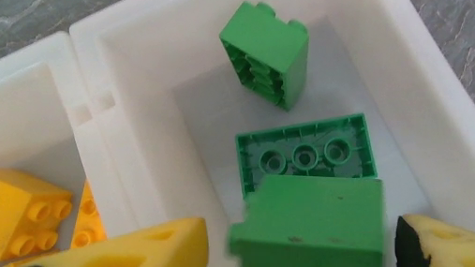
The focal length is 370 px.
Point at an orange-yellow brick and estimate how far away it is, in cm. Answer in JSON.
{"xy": [32, 206], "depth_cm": 17.2}
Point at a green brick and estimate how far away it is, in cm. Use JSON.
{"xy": [268, 49], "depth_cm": 14.4}
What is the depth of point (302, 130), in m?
0.18
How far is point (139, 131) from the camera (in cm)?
13.0
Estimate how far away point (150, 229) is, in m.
0.08
